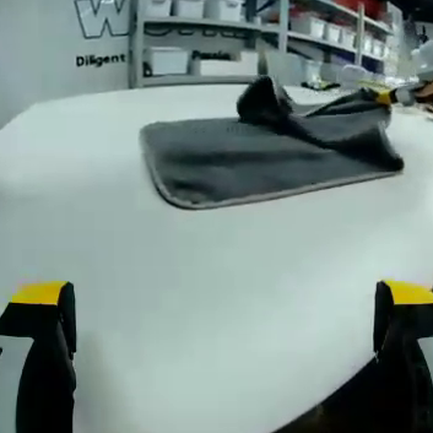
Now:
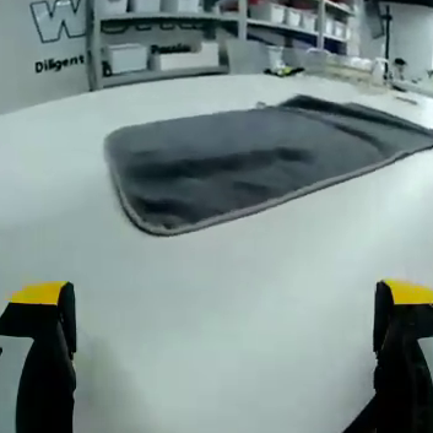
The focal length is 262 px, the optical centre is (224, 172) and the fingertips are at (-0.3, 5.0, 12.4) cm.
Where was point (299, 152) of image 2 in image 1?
[323, 154]
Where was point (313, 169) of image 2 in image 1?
[334, 168]
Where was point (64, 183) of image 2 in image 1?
[101, 162]
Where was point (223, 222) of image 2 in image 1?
[245, 204]
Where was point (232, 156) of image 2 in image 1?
[260, 152]
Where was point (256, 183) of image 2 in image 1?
[279, 175]
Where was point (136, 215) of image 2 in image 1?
[166, 190]
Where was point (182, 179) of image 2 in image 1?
[211, 166]
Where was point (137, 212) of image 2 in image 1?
[167, 188]
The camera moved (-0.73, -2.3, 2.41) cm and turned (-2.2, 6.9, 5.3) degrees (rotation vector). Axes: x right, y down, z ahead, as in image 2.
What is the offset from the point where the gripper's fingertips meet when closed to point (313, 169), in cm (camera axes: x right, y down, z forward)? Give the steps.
Match in image 1: (334, 168)
Lens distortion: too large to triangulate
Depth by eye ≈ 29.8 cm
Right of the camera ≈ 10.6 cm
Down from the camera ≈ -0.3 cm
Offset = (right, down, depth) - fingertips = (10.6, -0.3, 29.8) - (-0.3, 5.0, 12.4) = (10.9, -5.3, 17.4) cm
Between the fingers? no
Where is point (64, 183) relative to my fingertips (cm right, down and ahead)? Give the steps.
Match in image 1: (101, 162)
Lens distortion: too large to triangulate
Depth by eye ≈ 27.7 cm
Right of the camera ≈ -19.6 cm
Down from the camera ≈ 1.3 cm
Offset = (right, down, depth) - fingertips = (-19.6, 1.3, 27.7) - (-0.3, 5.0, 12.4) = (-19.3, -3.7, 15.3) cm
Between the fingers? no
